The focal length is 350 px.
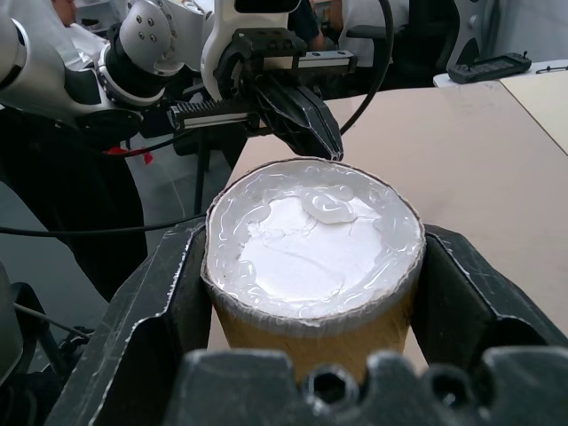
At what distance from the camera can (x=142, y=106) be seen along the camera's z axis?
335 millimetres

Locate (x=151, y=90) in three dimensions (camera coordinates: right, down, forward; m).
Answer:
(-0.118, -0.114, 0.322)

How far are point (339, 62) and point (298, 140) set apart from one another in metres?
0.078

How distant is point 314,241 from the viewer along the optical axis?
86mm

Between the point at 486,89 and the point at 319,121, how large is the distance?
0.532 metres

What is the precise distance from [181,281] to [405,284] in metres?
0.045

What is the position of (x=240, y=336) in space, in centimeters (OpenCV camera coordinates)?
(-0.9, 2.8, 7.8)

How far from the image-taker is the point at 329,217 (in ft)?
0.298

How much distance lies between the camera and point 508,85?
55.8 centimetres

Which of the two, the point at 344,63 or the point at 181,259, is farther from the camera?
the point at 344,63

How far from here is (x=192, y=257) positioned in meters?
0.075

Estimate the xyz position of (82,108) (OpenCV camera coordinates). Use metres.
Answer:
(-0.180, -0.096, 0.319)

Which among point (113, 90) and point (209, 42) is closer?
point (209, 42)

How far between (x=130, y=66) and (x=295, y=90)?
184mm

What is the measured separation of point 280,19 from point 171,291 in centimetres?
20.0

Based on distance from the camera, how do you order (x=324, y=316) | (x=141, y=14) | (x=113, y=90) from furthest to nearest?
(x=113, y=90) → (x=141, y=14) → (x=324, y=316)

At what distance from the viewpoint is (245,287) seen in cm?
7.5

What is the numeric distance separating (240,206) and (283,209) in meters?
0.012

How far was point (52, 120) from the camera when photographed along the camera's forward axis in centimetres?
33.8

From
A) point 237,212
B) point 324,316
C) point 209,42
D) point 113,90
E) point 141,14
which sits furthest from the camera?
point 113,90

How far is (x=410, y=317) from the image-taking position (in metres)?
0.085

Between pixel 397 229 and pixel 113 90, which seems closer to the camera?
pixel 397 229

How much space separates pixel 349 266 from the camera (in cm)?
7.9
